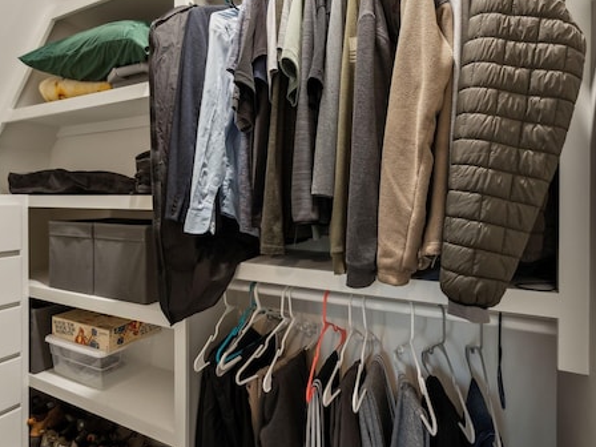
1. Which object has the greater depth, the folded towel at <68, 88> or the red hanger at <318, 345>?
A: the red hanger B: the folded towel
B
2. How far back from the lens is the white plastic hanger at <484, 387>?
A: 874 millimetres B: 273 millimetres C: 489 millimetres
A
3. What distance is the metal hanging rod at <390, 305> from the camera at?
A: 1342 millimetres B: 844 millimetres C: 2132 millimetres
B
